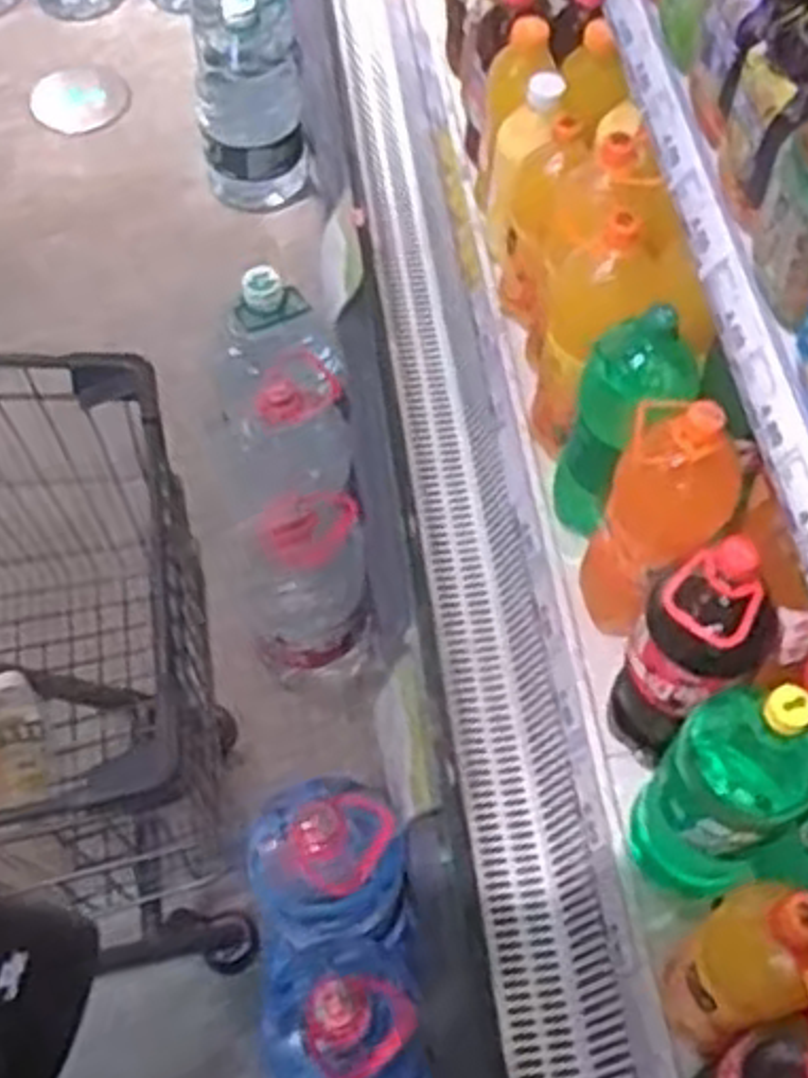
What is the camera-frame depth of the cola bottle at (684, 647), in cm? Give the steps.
Edge pixels: (607, 714), (766, 584)
True size parallel to the image plane: about 16.9 cm
Apparent size = sqrt((766 - 607)^2 + (714 - 584)^2) = 205 px
Focal length: about 1240 px
Distance = focal length * true size / apparent size = 1240 * 16.9 / 205 = 102.2 cm
